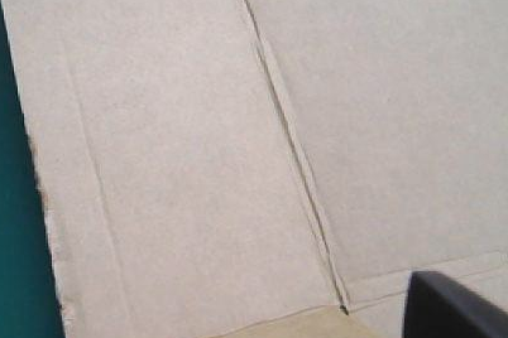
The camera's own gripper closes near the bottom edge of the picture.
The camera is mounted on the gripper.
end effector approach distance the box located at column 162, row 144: 14.3cm.
